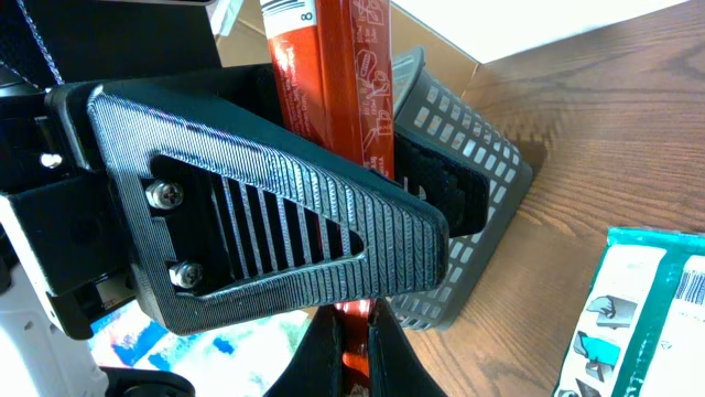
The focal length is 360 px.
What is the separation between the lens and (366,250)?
6.8 cm

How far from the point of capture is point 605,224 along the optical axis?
44.1 cm

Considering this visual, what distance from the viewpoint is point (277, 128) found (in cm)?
7.2

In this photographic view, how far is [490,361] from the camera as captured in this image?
0.503 m

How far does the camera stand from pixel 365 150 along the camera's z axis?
0.257ft

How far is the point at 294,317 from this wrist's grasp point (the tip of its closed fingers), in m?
0.943

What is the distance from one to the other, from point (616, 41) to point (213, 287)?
704 mm

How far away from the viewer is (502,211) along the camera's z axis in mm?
573

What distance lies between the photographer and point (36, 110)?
0.269ft

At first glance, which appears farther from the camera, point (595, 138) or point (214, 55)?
point (595, 138)

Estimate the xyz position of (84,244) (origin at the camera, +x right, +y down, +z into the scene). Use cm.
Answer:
(-6.6, 1.2, 8.8)

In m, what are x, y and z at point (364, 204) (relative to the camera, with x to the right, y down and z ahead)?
(0.003, 0.001, 0.064)

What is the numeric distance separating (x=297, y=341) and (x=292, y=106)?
1014mm

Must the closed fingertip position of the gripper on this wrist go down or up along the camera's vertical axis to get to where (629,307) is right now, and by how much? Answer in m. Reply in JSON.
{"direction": "down", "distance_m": 0.078}

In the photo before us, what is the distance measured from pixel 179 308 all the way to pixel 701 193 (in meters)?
0.491

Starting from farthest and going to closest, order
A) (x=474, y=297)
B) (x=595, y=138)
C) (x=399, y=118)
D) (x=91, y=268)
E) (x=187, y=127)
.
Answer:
(x=474, y=297), (x=595, y=138), (x=399, y=118), (x=91, y=268), (x=187, y=127)

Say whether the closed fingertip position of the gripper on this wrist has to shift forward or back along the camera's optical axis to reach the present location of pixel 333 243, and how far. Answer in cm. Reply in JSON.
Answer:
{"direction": "back", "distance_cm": 2.3}

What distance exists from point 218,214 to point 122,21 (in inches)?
2.84

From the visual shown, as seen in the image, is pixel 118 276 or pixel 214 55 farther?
pixel 214 55

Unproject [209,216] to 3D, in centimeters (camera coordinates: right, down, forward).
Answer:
(-3.3, 0.5, 8.6)

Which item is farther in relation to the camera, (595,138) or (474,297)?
(474,297)

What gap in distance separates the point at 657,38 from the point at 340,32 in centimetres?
63.5

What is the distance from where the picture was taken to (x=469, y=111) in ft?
1.704

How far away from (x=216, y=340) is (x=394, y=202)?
1021 millimetres

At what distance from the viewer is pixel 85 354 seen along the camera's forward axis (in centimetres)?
26.4

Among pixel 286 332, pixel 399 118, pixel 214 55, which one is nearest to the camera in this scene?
pixel 214 55

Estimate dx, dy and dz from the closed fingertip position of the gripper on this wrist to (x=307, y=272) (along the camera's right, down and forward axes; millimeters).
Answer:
(-8, -19, -20)
